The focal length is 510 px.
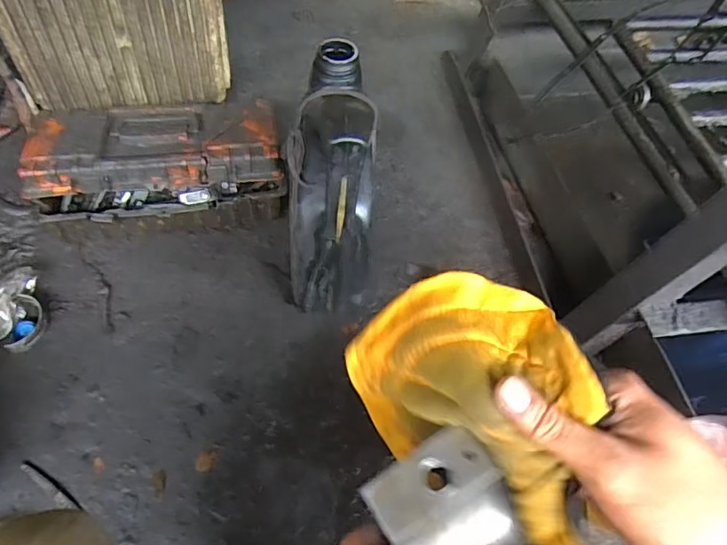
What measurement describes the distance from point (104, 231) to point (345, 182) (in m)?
0.488

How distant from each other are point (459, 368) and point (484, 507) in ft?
0.260

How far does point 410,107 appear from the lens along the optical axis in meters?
1.043

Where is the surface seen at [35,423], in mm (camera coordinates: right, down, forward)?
(-435, 201, 641)

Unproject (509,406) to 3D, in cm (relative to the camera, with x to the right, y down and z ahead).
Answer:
(7.0, 6.5, 25.1)

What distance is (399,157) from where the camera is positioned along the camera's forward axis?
0.969m

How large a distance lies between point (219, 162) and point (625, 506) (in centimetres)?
65.5

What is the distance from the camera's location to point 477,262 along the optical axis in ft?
2.823

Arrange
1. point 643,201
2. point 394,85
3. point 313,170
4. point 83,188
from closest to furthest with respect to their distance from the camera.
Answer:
point 313,170 < point 83,188 < point 643,201 < point 394,85

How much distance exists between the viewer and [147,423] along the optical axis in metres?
0.657

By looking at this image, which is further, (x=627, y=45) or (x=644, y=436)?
(x=627, y=45)

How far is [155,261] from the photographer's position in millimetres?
798

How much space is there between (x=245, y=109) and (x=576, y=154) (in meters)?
0.599

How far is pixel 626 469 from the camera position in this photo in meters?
0.230

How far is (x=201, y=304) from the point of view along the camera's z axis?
76.3 centimetres

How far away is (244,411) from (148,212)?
0.333 metres

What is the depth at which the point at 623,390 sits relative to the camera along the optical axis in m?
0.259

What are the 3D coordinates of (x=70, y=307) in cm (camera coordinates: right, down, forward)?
(-44.3, 5.3, 73.4)

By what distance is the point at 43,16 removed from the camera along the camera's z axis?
711 mm

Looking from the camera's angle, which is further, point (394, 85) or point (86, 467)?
point (394, 85)

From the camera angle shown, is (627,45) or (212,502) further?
(627,45)

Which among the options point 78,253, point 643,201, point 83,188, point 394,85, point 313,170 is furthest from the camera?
point 394,85
